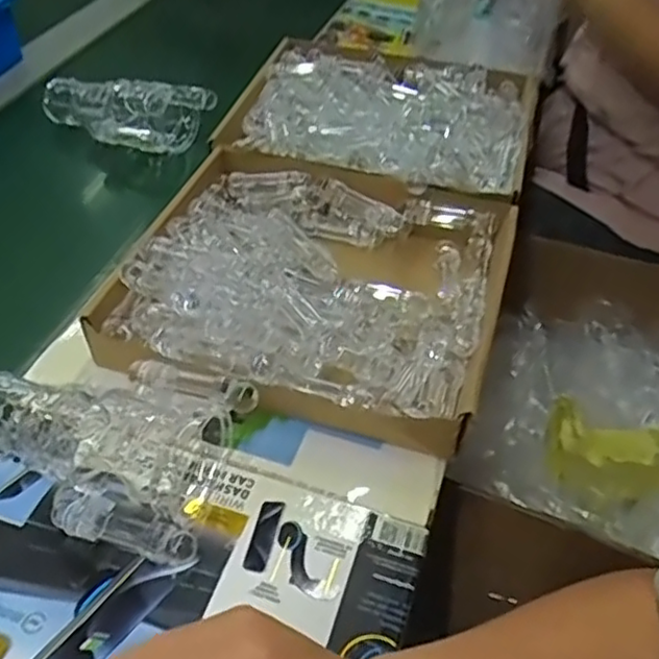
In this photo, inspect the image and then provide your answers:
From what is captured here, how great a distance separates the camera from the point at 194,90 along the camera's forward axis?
82.0cm

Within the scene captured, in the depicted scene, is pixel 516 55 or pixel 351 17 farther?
pixel 351 17

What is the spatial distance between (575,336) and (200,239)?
0.503 m

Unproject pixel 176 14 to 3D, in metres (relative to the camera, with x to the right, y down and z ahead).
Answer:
(-0.299, -0.618, 1.333)

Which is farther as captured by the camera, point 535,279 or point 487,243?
point 535,279

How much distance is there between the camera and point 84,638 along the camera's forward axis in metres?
0.407

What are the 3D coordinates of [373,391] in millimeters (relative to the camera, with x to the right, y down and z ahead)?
(34, 47, 514)

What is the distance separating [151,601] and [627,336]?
26.46 inches

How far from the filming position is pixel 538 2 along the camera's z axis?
88.1 centimetres

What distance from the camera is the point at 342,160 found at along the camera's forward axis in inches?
27.31

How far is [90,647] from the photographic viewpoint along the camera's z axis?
15.87 inches

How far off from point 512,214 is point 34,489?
470mm

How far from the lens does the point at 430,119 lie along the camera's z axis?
74.5 centimetres

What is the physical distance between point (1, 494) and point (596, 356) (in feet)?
2.259

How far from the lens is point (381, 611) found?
426 millimetres

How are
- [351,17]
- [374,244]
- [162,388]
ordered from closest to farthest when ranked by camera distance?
[162,388] → [374,244] → [351,17]

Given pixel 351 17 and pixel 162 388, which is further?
pixel 351 17

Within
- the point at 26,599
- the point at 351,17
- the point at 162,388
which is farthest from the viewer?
the point at 351,17

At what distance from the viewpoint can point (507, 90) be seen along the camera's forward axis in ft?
2.765

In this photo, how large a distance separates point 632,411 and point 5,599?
27.70 inches

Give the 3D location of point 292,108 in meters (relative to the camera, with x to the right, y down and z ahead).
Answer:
(-0.040, -0.240, 0.740)

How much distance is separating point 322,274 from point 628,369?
459 millimetres

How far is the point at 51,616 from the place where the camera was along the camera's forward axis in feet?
1.360
